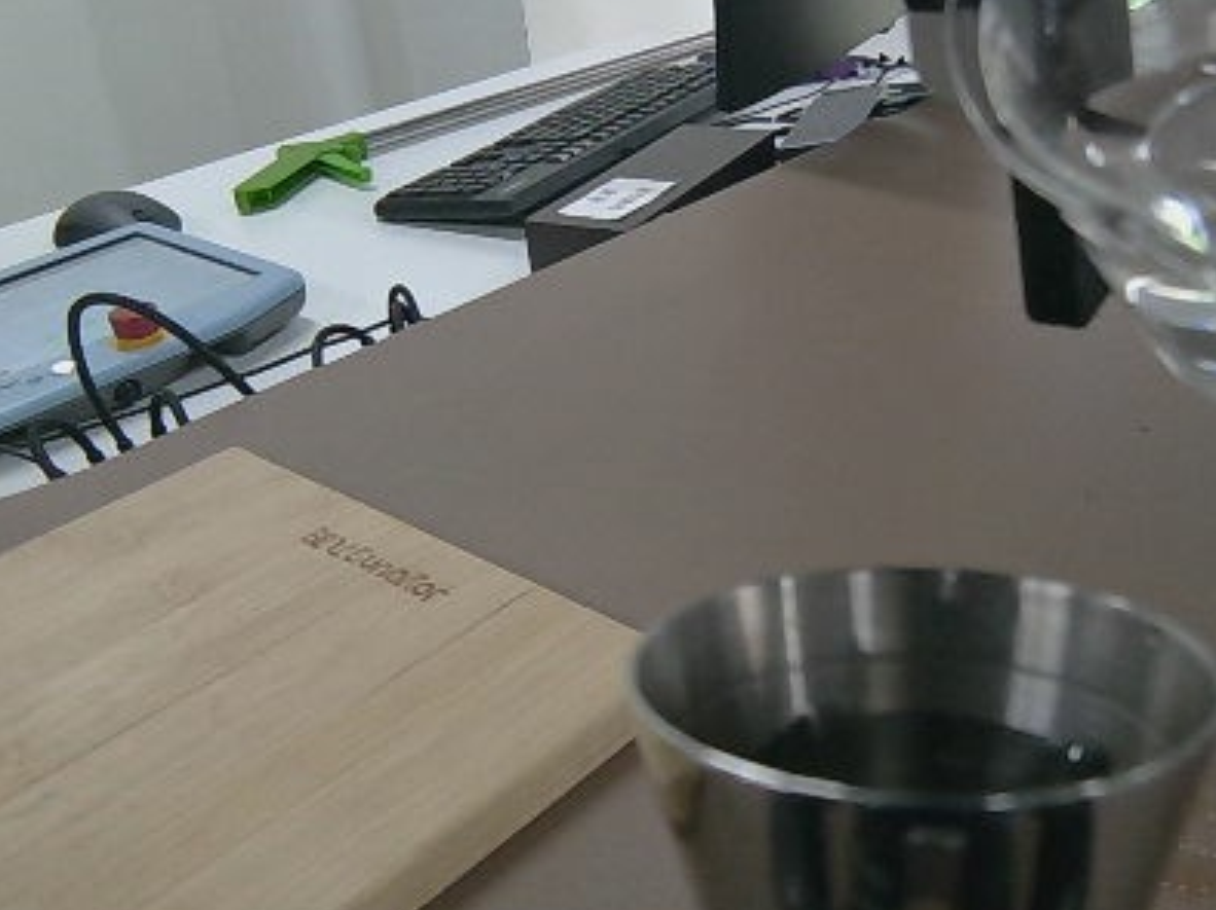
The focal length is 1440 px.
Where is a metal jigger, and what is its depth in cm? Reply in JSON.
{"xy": [918, 803], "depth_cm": 10.1}
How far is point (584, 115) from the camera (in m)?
1.337
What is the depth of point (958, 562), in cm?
49.2
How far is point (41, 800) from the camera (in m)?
0.382
